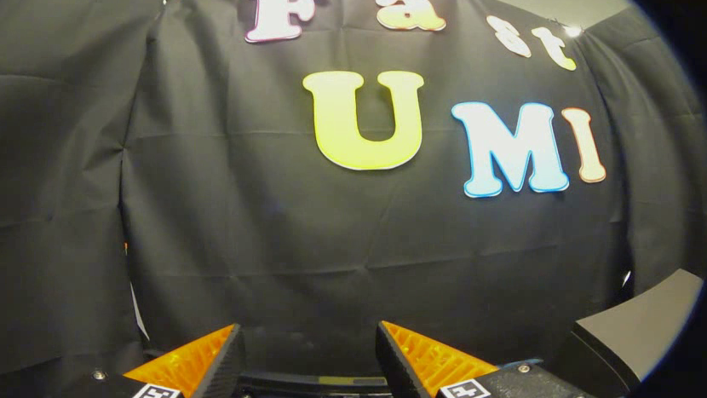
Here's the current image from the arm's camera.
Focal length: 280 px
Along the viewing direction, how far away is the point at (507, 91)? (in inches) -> Approximately 27.9 inches.
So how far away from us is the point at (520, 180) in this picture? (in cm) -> Depth: 69.7 centimetres.
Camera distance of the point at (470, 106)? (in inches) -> The camera is 28.1 inches from the point at (470, 106).
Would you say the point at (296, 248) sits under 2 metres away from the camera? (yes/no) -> Yes.
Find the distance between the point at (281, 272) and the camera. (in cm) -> Somewhere near 63.0 centimetres.
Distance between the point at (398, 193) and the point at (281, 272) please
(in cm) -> Approximately 36.3 centimetres.
